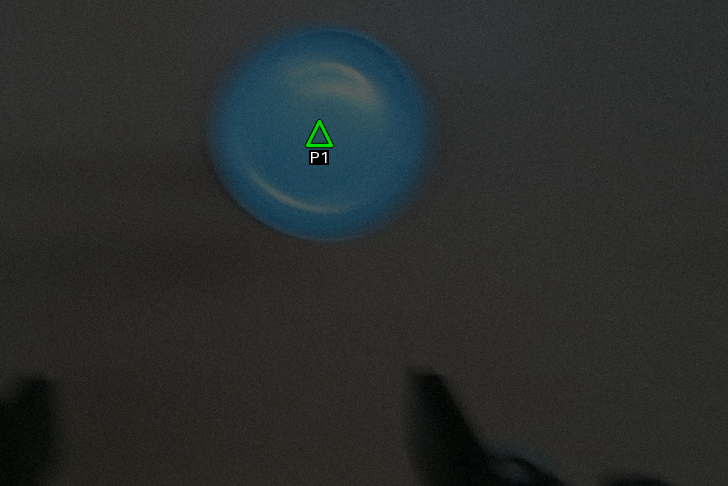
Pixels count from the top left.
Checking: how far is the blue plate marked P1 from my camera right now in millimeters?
about 575 millimeters
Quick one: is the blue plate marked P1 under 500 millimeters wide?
yes
